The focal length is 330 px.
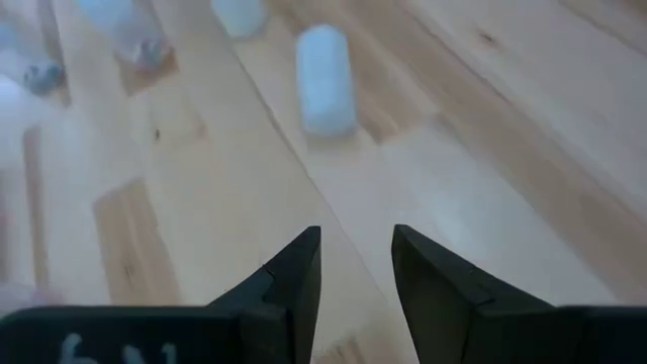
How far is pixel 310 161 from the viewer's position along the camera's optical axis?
0.669 feet

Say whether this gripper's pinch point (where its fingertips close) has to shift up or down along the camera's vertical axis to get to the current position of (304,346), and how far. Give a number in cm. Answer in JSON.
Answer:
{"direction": "down", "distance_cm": 2.0}

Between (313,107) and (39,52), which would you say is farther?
(39,52)

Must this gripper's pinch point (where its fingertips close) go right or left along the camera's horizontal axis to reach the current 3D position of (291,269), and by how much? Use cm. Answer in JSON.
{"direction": "left", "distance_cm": 1.9}

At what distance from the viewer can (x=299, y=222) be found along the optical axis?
0.19m

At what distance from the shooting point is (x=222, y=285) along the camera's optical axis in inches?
7.11

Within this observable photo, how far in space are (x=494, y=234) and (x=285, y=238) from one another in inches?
4.37

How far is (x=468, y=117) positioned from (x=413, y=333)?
0.15m

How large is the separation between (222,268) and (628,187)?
217 mm

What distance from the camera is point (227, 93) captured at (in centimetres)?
24.0

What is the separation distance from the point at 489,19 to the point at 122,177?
0.909 feet

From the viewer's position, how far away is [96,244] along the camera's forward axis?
0.21m

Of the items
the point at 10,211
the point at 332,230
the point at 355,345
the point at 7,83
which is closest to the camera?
the point at 355,345

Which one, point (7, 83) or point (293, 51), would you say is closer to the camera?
point (293, 51)

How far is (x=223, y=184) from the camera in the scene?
0.681 feet

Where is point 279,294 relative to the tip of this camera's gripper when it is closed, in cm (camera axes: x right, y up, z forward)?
(-2.0, -0.2, -4.7)

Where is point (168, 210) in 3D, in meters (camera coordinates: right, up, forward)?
(-0.101, -0.017, 0.207)

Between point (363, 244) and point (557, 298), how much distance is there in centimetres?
9.3

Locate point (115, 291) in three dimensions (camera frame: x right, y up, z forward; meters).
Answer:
(-0.124, -0.063, 0.190)

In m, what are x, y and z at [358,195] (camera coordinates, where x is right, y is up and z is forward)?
(0.018, -0.006, 0.189)

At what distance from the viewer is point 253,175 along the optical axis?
20.7cm

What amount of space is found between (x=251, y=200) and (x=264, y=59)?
116 millimetres

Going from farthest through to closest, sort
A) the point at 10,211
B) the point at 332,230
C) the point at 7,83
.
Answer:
1. the point at 7,83
2. the point at 10,211
3. the point at 332,230

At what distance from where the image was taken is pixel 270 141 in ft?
0.71

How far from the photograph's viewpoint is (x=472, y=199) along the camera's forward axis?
0.578ft

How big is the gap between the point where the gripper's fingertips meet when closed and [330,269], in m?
0.07

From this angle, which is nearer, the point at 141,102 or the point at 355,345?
the point at 355,345
